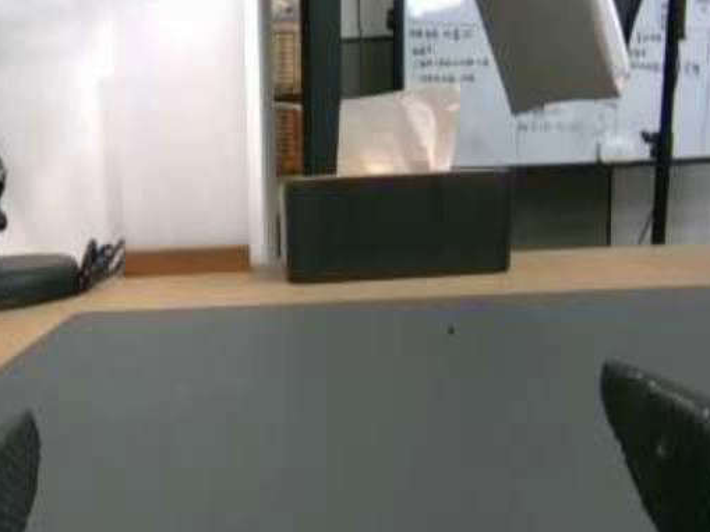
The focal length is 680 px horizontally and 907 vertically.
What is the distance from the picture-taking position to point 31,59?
2.972 feet

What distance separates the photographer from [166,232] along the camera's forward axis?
3.038 feet

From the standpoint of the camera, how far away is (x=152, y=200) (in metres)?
0.92

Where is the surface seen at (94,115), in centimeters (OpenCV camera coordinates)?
(-36.6, -16.0, 93.2)

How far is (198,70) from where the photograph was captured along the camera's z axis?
89.8 centimetres

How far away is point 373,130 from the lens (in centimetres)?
84.9

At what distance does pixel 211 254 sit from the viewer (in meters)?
0.91

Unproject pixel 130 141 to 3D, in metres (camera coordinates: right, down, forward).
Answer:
(-0.307, -0.128, 0.913)

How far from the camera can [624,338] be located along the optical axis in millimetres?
556

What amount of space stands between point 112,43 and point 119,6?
38 mm

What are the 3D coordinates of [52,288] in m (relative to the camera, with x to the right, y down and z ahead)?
(-0.332, 0.017, 0.712)

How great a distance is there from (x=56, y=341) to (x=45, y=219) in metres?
0.43

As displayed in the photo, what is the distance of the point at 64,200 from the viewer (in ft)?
3.10

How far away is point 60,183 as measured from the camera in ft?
3.08
